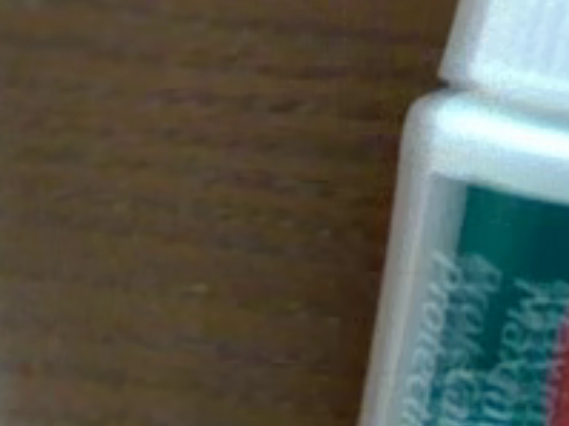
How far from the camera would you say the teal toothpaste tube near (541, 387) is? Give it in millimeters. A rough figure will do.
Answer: Around 70 mm.
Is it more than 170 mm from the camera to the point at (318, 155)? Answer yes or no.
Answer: No.
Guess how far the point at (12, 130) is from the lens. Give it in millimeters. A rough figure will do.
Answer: Around 85 mm.
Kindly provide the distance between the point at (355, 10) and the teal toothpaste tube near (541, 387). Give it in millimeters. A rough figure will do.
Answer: Around 35 mm.
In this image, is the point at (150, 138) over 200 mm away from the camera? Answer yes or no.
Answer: No.
